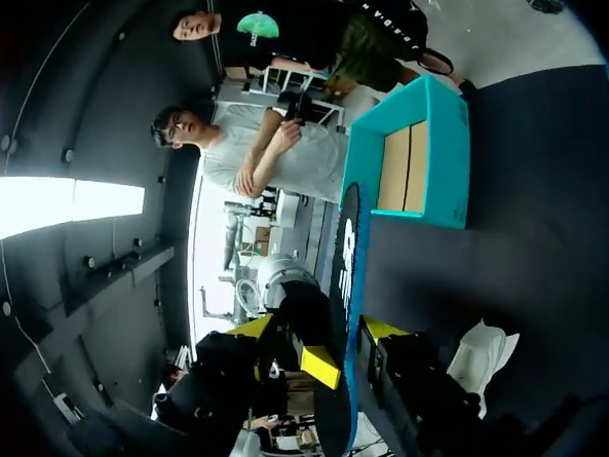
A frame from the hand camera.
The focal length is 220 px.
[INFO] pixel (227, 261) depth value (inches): 58.1
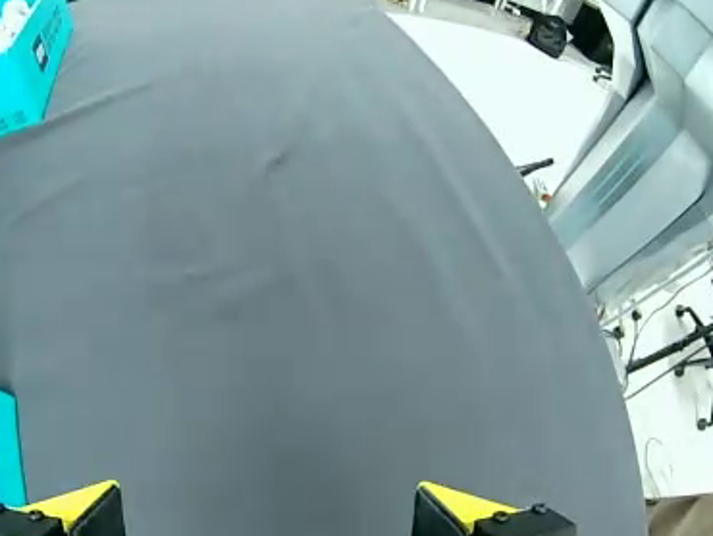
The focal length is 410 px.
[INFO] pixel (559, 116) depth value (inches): 91.7
